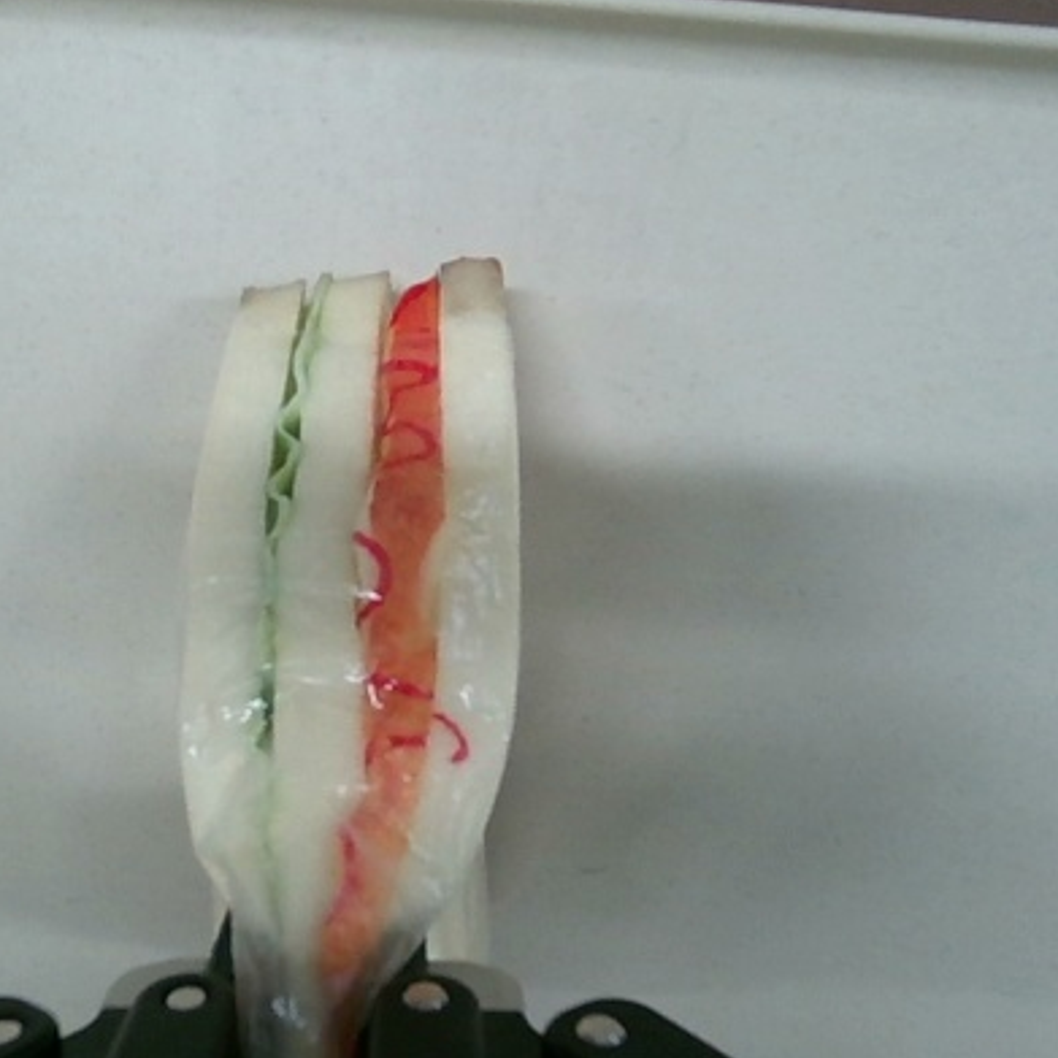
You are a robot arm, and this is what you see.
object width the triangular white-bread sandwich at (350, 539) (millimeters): 43
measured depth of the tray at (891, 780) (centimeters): 22.6
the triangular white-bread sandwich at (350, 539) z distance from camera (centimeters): 14.0
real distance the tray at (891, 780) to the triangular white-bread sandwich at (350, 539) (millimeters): 149
